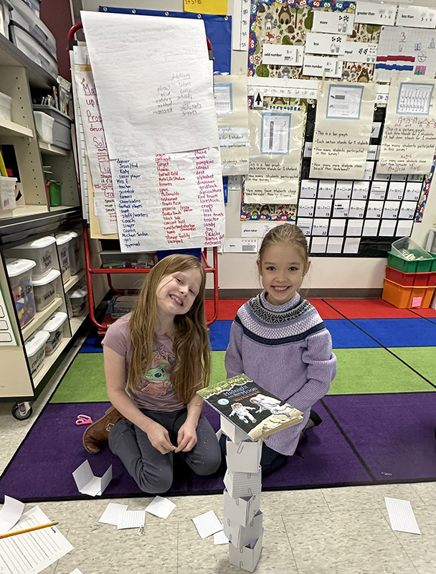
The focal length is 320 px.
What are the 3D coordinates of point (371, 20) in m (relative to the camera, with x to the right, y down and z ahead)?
(1.05, -1.82, 2.21)

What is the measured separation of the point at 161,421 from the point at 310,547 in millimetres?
567

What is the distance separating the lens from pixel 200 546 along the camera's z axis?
2.89 feet

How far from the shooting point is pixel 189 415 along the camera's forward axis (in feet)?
3.58

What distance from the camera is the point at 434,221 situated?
2.76 m

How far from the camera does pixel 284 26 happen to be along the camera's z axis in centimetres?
218

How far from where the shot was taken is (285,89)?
231cm

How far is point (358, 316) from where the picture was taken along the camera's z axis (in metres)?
2.50

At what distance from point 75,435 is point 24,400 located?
272mm

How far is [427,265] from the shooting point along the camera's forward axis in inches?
100

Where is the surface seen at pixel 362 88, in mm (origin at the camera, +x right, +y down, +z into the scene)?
(1051, -1442, 2344)

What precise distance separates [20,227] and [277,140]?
1871 mm

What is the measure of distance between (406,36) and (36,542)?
11.0ft

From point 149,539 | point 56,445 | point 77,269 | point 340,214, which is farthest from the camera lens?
point 340,214

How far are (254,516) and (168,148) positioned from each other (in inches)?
64.2

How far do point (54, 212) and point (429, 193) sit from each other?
281 cm

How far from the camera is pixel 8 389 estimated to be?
1319mm

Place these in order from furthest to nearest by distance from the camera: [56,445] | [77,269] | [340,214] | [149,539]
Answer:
[340,214]
[77,269]
[56,445]
[149,539]

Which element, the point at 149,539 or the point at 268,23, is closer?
the point at 149,539

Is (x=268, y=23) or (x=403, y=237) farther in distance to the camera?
(x=403, y=237)

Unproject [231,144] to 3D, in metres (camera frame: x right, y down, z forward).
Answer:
(0.10, -1.04, 2.34)

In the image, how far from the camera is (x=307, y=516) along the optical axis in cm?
97

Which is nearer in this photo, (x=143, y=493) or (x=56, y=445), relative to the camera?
(x=143, y=493)
